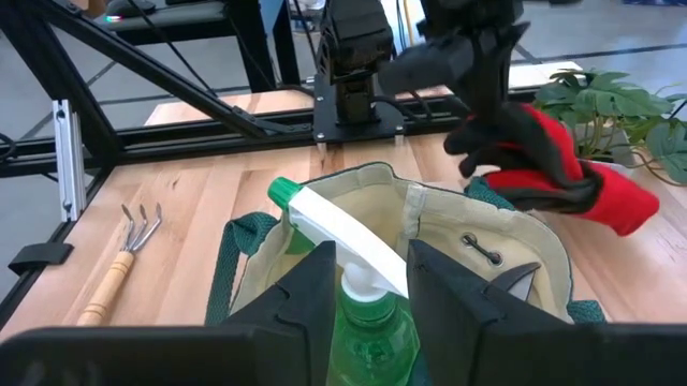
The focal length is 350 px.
To aim the arm at the plant, jog it 20.4 cm to the right and 2.4 cm up.
Your fingertips get to the wooden-handled hand fork if you move the hand 23.3 cm to the left, 15.2 cm down and 15.6 cm forward.
Pointing the TCP at the spray bottle means moving it in the image down.
In the gripper's forward direction, the gap from the tips to the plant measures 19.5 cm.
Aligning the TCP with the bag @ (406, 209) requires a shift to the right.
The side-to-side move that centers the gripper on the spray bottle is 0.6 cm to the right.
